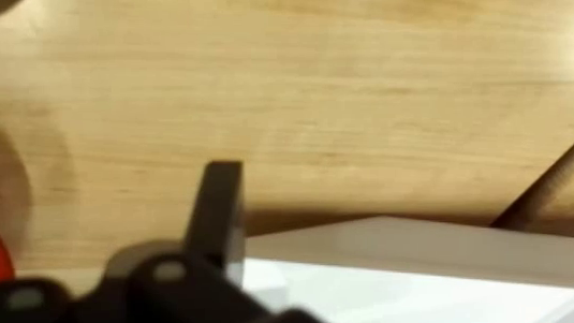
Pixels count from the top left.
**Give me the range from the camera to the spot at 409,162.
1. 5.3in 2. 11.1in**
2. 11.1in

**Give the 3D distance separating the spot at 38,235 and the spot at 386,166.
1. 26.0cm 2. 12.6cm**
2. 12.6cm

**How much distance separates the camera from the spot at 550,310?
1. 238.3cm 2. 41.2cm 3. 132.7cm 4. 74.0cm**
2. 41.2cm

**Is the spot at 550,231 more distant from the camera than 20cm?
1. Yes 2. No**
1. Yes

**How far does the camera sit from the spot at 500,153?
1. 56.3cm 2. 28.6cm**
2. 28.6cm

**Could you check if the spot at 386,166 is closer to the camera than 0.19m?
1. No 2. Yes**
1. No

